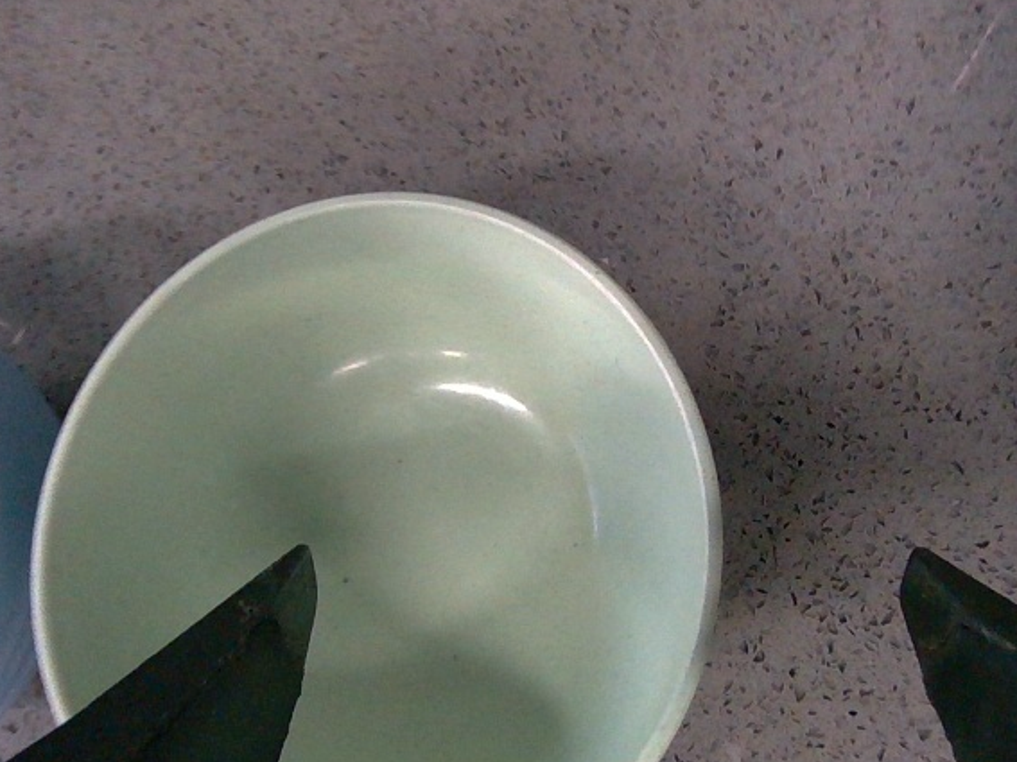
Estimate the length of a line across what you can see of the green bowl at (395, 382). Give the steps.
Actual span: about 12.2 cm
Edges: (40, 510), (718, 510)
Span in pixels = 718 - 40 = 678 px
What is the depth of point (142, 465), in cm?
14.6
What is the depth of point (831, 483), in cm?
16.8
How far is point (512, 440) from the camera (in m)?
0.180
